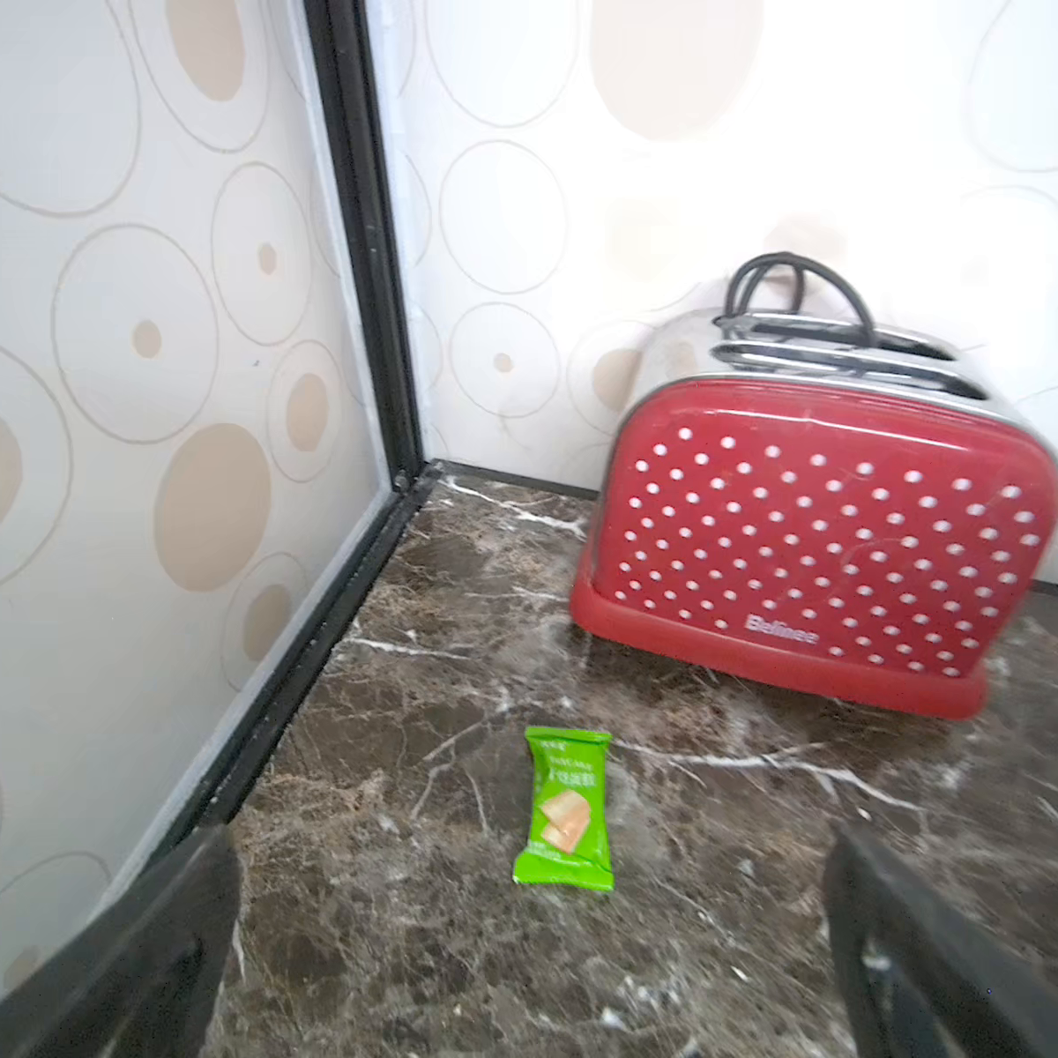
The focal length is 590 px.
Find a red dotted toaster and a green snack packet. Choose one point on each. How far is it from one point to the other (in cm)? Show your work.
Red dotted toaster: pixel (829, 504), depth ≈ 33.0 cm
Green snack packet: pixel (564, 857), depth ≈ 32.5 cm
Difference across the image ≈ 23.5 cm
Depth difference = 33.0 − 32.5 = 0.5 cm
Straight-line distance = √(difference across the image² + depth difference²) = √(23.5² + 0.5²) = 23.5 cm
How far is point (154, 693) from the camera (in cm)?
36.6
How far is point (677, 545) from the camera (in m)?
0.371
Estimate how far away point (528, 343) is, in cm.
51.7
